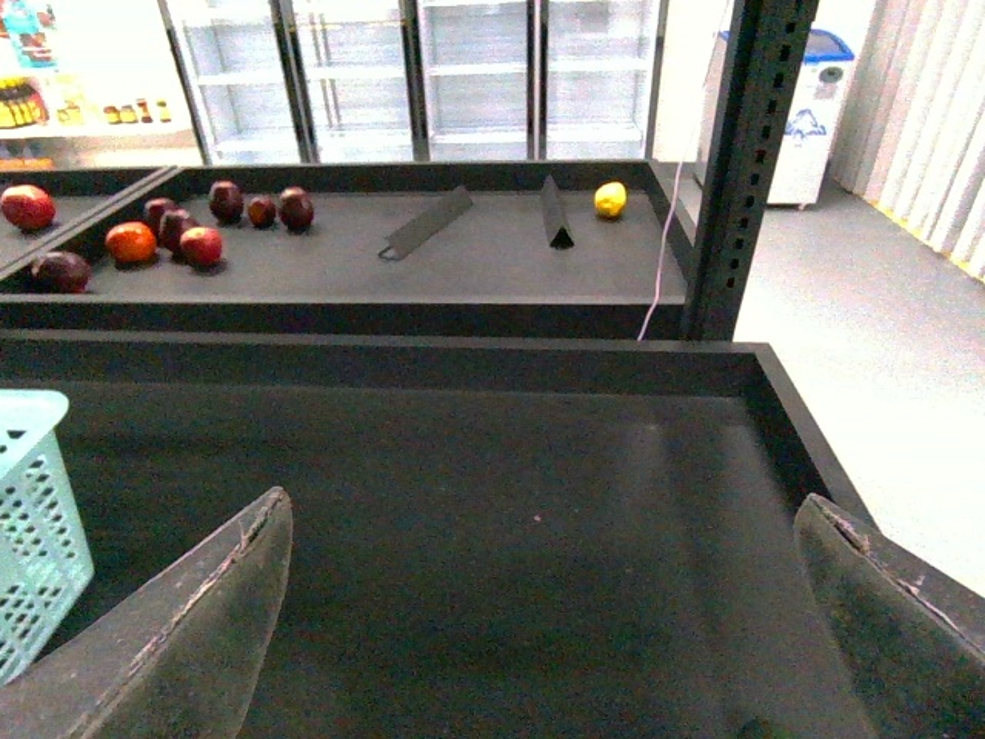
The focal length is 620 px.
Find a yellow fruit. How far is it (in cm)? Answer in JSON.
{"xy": [610, 196], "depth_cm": 130.9}
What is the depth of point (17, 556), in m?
0.472
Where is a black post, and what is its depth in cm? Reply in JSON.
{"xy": [767, 37], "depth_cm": 58.7}
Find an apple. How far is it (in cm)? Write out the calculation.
Pixel: (25, 203)
Opposite edges: (27, 185), (27, 231)
Span in the image = 231 − 185 = 46 px
Physical span ≈ 10.3 cm
Distance = focal length × physical span / span in the image = 620 × 10.3 / 46 = 138.8 cm
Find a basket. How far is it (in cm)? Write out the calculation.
Pixel: (46, 561)
Opposite edges: (46, 391), (46, 639)
Span in the image = 639 − 391 = 248 px
Physical span ≈ 21.1 cm
Distance = focal length × physical span / span in the image = 620 × 21.1 / 248 = 52.8 cm
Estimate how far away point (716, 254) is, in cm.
73.3
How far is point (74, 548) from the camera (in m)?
0.532
